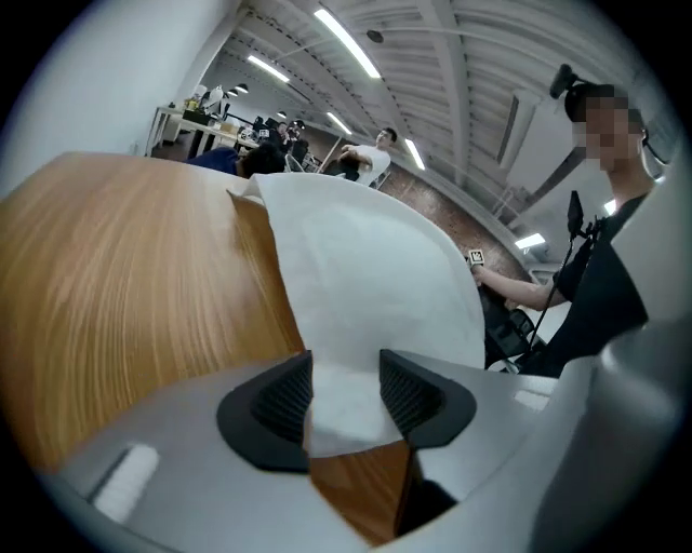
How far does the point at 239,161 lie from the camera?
694mm

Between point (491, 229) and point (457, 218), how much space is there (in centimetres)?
102.1

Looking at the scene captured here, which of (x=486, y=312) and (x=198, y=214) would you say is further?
(x=486, y=312)

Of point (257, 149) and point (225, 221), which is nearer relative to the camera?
point (225, 221)

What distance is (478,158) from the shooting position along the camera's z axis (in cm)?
238.3

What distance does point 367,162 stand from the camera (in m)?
1.480

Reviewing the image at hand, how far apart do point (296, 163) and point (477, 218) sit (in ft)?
15.813

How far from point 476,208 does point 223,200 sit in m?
5.506

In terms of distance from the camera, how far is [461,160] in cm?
255.5

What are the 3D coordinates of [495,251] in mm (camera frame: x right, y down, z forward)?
(4246, -649, 3588)

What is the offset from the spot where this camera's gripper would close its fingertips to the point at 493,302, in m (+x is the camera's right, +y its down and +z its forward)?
(1.299, 0.200, 1.016)

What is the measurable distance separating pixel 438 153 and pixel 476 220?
2.188 metres

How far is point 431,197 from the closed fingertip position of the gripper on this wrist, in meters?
5.785

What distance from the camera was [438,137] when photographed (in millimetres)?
2813

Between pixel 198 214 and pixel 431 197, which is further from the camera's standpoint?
pixel 431 197

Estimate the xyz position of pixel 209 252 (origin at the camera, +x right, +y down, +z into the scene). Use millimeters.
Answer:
(-154, -25, 153)

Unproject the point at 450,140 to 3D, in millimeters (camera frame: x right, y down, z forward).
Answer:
(2325, -2938, 2602)

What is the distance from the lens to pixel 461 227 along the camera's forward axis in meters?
4.123

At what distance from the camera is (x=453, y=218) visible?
423.5 centimetres

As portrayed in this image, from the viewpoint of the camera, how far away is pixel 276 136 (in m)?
2.446

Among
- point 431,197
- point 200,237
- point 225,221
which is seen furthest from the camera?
point 431,197

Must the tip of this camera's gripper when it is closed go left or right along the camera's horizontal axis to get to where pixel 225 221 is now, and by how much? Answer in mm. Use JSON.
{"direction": "left", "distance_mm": 180}

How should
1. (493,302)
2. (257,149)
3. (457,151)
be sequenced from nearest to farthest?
1. (257,149)
2. (493,302)
3. (457,151)

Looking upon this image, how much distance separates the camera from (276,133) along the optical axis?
2.409 meters

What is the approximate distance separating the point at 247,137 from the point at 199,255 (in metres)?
1.692

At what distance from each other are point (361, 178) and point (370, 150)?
346 millimetres

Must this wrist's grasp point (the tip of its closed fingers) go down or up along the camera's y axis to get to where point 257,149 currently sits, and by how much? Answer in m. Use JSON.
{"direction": "up", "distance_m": 0.711}
